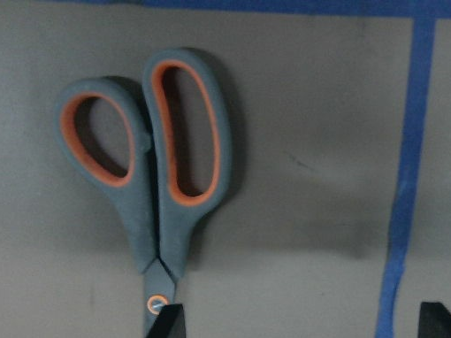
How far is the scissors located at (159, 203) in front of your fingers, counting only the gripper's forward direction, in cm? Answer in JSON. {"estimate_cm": 5.3}
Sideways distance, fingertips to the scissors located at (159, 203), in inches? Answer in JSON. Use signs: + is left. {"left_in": 2.7}
